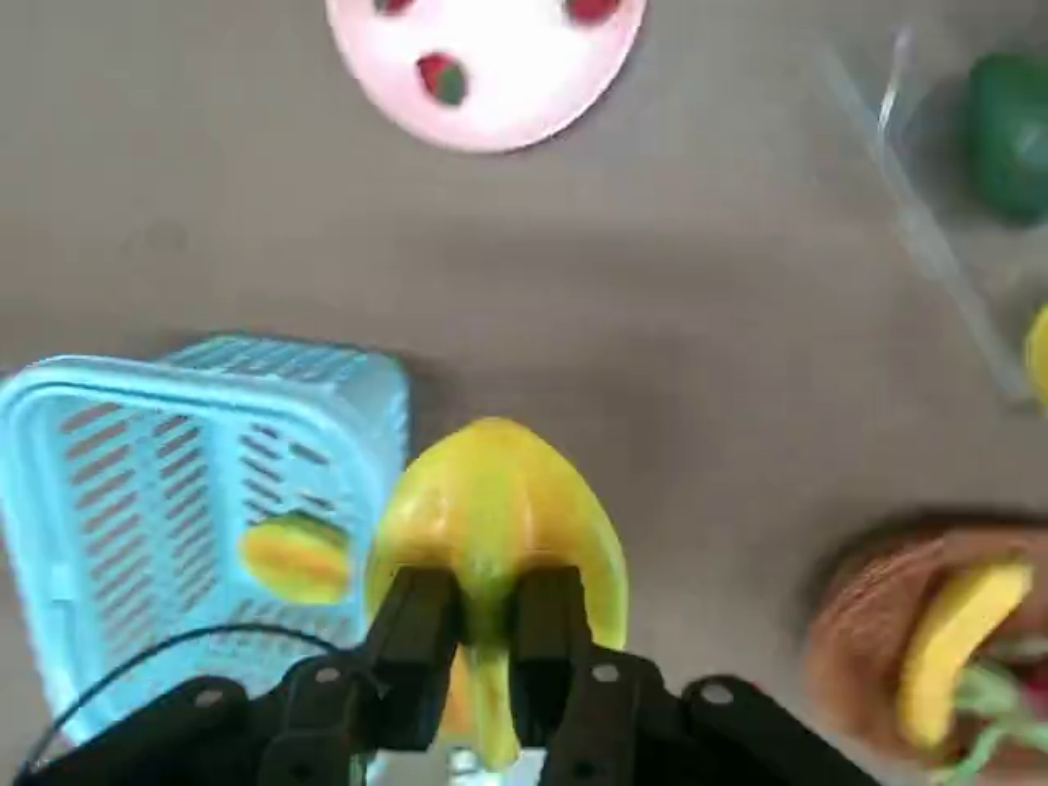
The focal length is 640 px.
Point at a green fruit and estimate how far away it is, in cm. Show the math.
Position in the image: (1009, 82)
Edges: (1008, 54), (1008, 218)
Size in pixels = 218 - 54 = 164 px
Actual size: about 8.6 cm
Depth = focal length * actual size / size in pixels = 640 * 8.6 / 164 = 33.6 cm
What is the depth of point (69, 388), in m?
0.340
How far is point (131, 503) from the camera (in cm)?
46.0
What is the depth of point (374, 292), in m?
0.491
